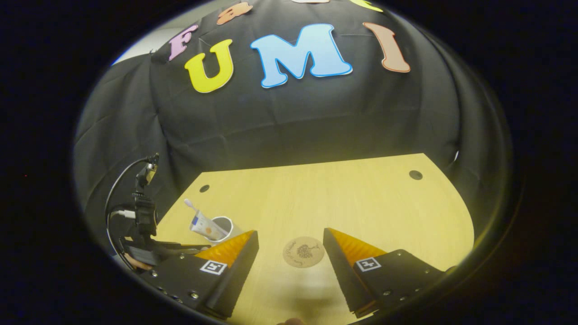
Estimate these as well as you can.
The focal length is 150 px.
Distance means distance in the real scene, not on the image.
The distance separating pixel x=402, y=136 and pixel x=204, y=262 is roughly 69 centimeters.
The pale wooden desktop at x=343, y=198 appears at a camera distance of 38 centimeters.
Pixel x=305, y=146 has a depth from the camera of 60 centimeters.
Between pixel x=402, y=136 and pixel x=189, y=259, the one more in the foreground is pixel x=189, y=259.
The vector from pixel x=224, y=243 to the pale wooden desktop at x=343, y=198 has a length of 35 centimeters.
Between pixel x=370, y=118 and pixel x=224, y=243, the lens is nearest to pixel x=224, y=243.
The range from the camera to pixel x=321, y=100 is 48 centimeters.
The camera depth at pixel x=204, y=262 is 6 centimeters.
